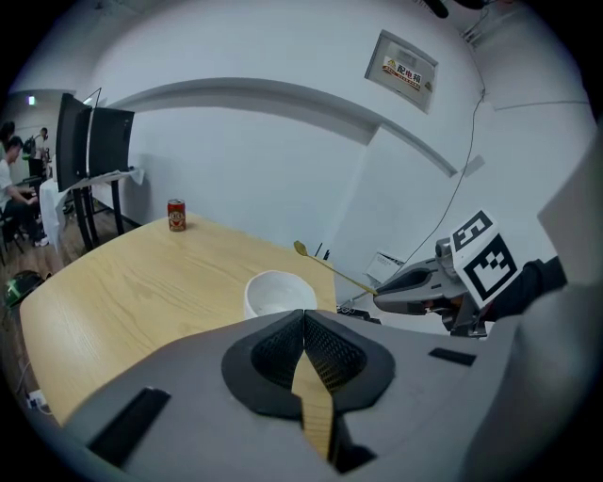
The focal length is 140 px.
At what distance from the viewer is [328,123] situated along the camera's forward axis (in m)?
0.747

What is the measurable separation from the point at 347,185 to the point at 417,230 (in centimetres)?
62.9

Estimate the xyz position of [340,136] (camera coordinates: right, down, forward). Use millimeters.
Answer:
(243, -669, 773)

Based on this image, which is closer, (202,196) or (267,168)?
(267,168)

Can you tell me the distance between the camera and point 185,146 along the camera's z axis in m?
0.799

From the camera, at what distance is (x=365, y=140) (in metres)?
0.773

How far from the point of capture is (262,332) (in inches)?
2.60

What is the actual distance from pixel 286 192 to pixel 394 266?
954 millimetres

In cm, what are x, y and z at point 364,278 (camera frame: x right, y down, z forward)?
(49.1, 30.3, 106.2)

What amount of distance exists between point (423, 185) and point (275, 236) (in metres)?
1.125

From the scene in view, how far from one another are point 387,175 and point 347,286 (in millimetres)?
868

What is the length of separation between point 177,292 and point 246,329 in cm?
24.1

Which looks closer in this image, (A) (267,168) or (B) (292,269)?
(B) (292,269)

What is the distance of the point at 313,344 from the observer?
8.5 cm

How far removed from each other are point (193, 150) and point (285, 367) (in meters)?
1.345

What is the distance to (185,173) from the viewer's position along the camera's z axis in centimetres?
88.2

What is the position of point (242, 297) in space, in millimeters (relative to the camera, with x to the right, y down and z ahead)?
(-116, 110, 252)

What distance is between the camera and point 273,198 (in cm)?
94.8

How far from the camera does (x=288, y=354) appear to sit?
0.076m

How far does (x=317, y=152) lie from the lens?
821 millimetres

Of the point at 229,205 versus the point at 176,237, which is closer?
the point at 176,237

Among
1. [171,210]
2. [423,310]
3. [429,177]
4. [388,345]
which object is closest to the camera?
[388,345]

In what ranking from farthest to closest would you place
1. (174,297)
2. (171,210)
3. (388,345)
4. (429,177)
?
1. (429,177)
2. (171,210)
3. (174,297)
4. (388,345)
